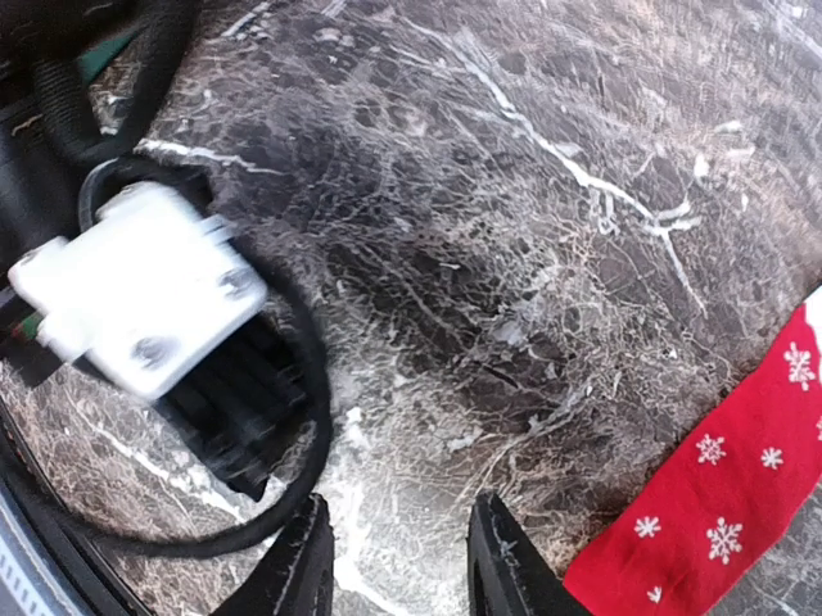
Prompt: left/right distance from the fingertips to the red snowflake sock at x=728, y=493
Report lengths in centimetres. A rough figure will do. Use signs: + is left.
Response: -15

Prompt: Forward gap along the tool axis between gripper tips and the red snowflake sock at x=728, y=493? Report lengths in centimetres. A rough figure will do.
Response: 4

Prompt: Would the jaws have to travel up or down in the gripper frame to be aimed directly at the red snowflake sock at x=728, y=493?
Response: down

